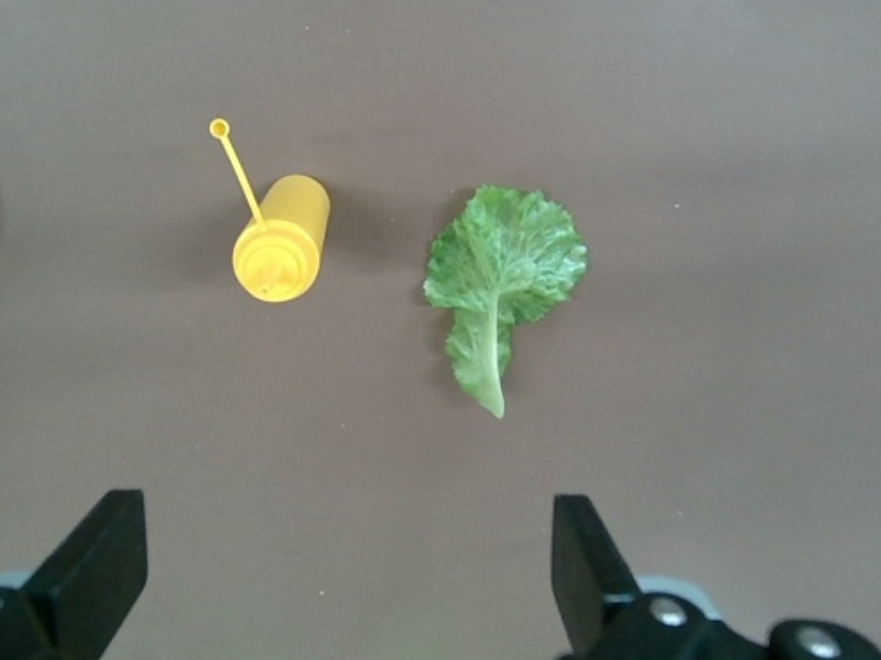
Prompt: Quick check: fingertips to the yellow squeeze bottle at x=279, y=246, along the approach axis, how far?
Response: For the fingertips to be even with the yellow squeeze bottle at x=279, y=246, the arm must advance 21.0 centimeters.

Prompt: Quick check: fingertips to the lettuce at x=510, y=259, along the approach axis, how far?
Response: For the fingertips to be even with the lettuce at x=510, y=259, the arm must advance 35.3 centimeters.

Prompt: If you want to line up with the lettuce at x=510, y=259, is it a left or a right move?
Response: To grasp the lettuce at x=510, y=259, the jaws have to slide right.

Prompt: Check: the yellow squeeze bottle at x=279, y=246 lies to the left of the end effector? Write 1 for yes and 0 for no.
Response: 1

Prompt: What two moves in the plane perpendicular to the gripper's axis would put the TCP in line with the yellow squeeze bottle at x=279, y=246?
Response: To line the gripper up with the yellow squeeze bottle at x=279, y=246 in its own frame, it should move 5.1 centimeters left and 4.2 centimeters up.

